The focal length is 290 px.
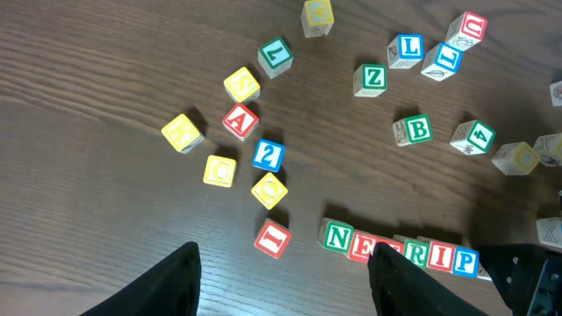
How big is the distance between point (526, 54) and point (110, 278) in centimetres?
59.3

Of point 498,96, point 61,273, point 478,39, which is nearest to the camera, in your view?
point 61,273

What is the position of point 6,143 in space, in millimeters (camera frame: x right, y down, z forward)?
(-306, -16, 312)

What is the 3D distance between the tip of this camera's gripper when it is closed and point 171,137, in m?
0.24

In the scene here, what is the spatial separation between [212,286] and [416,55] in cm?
35.8

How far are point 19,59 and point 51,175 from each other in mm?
137

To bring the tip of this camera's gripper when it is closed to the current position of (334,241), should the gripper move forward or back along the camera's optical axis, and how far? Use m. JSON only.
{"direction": "forward", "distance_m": 0.215}

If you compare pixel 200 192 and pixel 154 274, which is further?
pixel 200 192

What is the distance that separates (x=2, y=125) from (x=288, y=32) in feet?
1.12

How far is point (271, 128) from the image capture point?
34.2cm

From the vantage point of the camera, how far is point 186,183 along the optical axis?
328mm

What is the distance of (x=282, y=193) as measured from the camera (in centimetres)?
30.8

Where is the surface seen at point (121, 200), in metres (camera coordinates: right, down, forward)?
(-0.182, 0.048, 0.320)

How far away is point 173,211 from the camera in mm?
325

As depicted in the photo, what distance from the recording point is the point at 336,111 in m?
0.35

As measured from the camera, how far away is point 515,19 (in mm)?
385

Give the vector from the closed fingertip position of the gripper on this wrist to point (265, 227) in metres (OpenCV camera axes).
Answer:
(-0.018, 0.040, 0.208)

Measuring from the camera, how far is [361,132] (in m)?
0.35

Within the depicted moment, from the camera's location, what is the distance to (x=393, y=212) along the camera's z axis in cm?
34.9

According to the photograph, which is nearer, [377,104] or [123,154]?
[123,154]

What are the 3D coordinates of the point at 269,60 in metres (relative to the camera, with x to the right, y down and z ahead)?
(-0.015, -0.109, 0.317)

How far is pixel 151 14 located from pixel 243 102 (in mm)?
159

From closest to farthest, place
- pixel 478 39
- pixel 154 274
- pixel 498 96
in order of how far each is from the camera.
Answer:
pixel 154 274, pixel 478 39, pixel 498 96

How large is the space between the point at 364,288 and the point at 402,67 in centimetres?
27.6

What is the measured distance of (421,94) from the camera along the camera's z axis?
36.4cm

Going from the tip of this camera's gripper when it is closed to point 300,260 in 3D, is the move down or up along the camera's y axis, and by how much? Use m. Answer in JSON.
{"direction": "down", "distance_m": 0.086}
